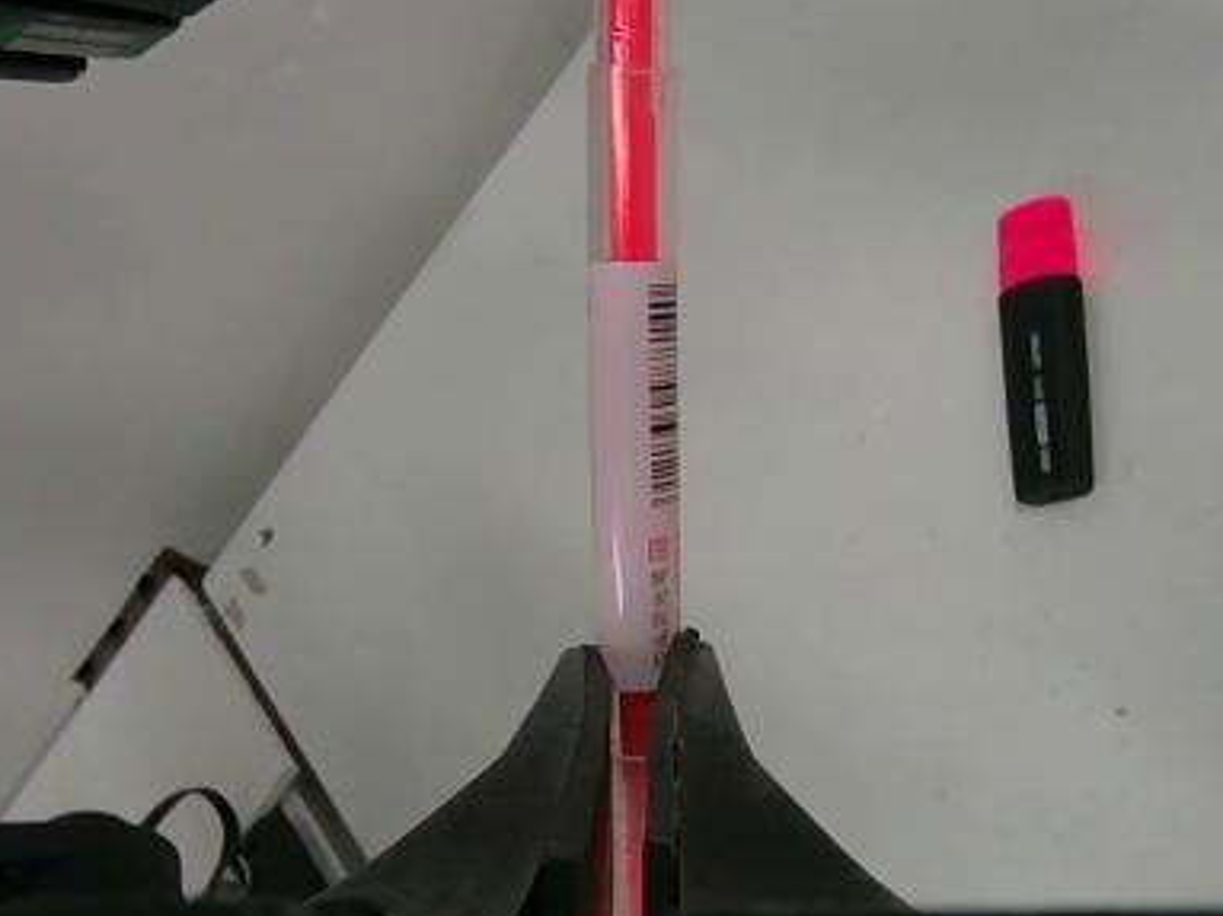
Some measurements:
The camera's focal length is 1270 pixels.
Looking at the pink-capped marker at x=1045, y=349, how wide is it? Answer in a sentence.
Answer: My estimate is 2.5 cm.
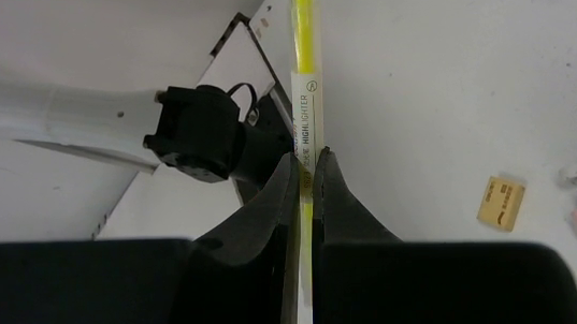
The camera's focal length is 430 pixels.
Looking at the small eraser at x=503, y=195, how wide is it? Answer in a sentence.
Answer: My estimate is 2.3 cm.
